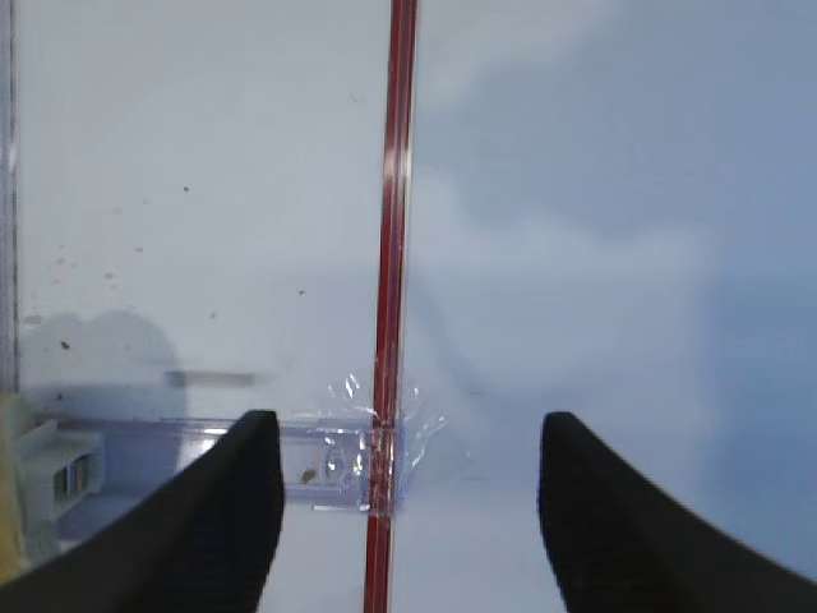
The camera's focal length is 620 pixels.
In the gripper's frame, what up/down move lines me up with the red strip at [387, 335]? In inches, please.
Down 1.8 inches
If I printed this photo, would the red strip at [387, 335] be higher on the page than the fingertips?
Yes
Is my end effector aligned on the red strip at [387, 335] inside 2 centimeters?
No
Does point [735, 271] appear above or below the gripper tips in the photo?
Above
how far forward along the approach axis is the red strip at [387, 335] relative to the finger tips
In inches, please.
5.9 inches
